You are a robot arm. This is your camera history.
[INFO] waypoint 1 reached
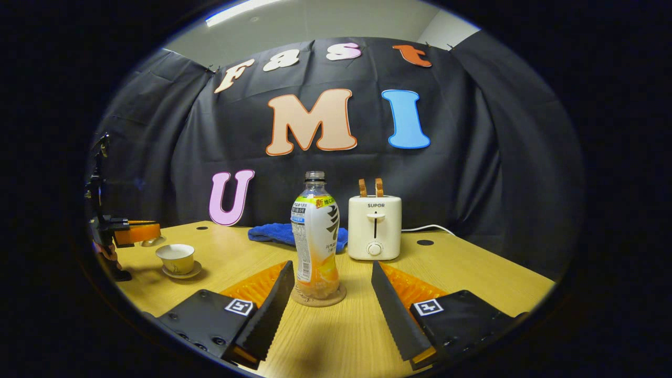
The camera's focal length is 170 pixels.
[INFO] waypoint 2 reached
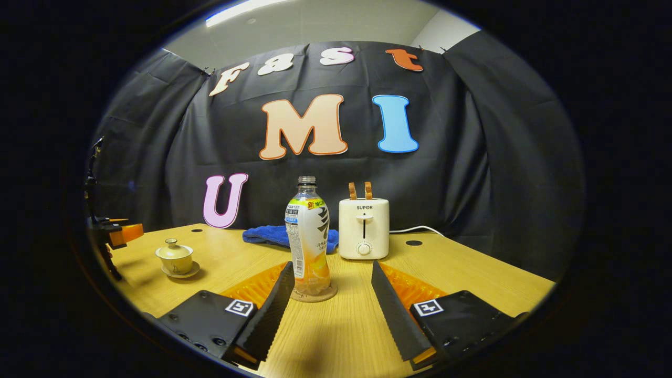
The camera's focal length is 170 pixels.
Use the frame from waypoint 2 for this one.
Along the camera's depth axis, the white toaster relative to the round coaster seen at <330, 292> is farther.
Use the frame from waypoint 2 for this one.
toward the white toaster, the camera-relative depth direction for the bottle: farther
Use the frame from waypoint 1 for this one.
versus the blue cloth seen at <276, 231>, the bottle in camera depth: closer
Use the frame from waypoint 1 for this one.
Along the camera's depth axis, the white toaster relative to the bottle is farther.
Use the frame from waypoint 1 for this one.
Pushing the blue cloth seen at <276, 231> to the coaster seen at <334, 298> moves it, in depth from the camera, closer
